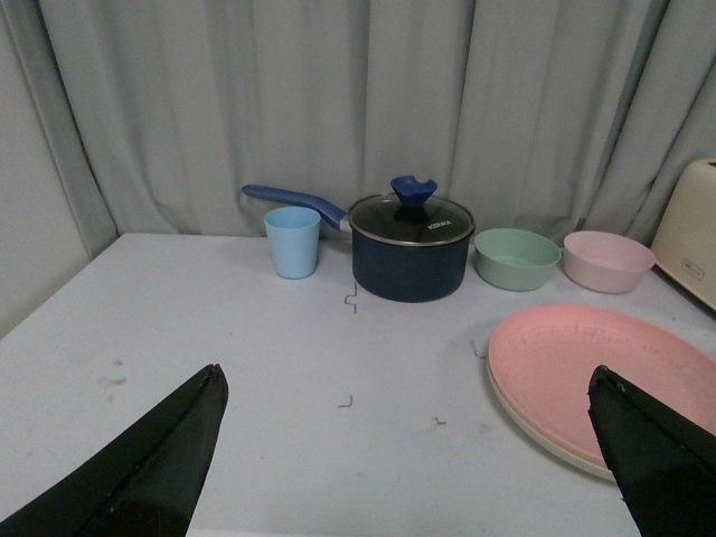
Operator: Along the approach direction, how far must the gripper still advance to reach the pink plate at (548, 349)? Roughly is fine.
Robot: Along the gripper's pointing direction, the pink plate lies ahead of the fingertips by 12 inches.
Operator: gripper has to go left to reach the pink plate?
Robot: No.
